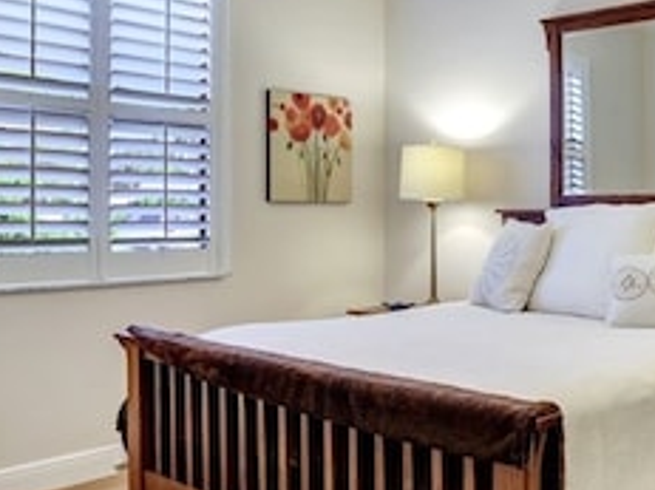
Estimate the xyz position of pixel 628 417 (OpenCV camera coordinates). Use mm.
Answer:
(739, 418, 1972)

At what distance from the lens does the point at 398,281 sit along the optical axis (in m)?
4.85

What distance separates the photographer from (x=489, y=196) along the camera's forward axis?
4377 millimetres

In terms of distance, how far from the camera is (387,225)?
4917mm

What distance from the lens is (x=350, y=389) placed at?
2.03m

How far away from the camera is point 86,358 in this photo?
377 cm

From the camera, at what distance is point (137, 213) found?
12.7 ft

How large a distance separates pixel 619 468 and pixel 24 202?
8.38 ft

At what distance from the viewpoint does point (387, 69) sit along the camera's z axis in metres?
4.86

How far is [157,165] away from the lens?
3918 mm

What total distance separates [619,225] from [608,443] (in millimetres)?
1572

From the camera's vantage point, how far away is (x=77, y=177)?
366cm

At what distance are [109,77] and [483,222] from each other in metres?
1.99

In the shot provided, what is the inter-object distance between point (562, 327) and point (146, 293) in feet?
6.33

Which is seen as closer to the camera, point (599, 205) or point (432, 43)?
point (599, 205)

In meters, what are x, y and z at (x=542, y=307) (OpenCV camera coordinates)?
(0.89, 0.25, 3.30)

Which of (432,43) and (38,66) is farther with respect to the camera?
(432,43)

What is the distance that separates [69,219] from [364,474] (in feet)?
6.58

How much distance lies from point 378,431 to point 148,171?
7.44ft

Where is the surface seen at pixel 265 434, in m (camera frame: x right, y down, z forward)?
(-0.16, 0.53, 2.44)
